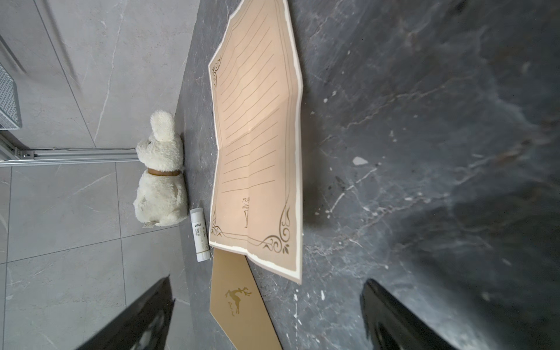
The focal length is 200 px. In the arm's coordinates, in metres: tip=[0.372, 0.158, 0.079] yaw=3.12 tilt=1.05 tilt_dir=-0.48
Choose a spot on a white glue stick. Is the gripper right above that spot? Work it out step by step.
White glue stick: pixel (197, 213)
Where the gripper would land: (349, 251)
Error right in the picture ≈ -0.332 m
Error up in the picture ≈ -0.045 m, ignoring height (the point only appears above the landing spot because of the viewpoint)
Picture right, in the arm's axes = (cos(yaw), sin(yaw)) = (cos(3.12), sin(3.12)) = (-1.000, 0.022)
Picture up, in the arm's axes = (-sin(yaw), cos(yaw)) = (-0.022, -1.000)
Move = error right · picture right + error up · picture up = -0.332 · (-1.000, 0.022) + (-0.045) · (-0.022, -1.000) = (0.333, 0.038) m
Target = tip + move = (0.372, 0.158) + (0.333, 0.038) = (0.705, 0.196) m
Length of the move = √(0.333² + 0.038²) = 0.335 m
Lined up (within 0.02 m)? 0.335 ≥ 0.02, so no
